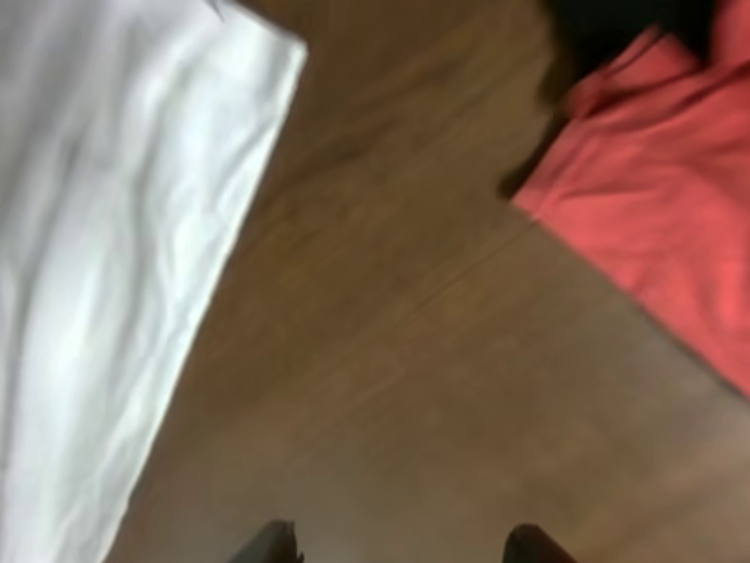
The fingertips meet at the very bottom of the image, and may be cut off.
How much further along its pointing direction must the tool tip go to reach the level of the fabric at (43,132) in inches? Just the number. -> 9.0
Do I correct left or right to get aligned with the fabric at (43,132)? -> left
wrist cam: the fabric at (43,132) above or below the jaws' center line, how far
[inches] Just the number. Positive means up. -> 1.5
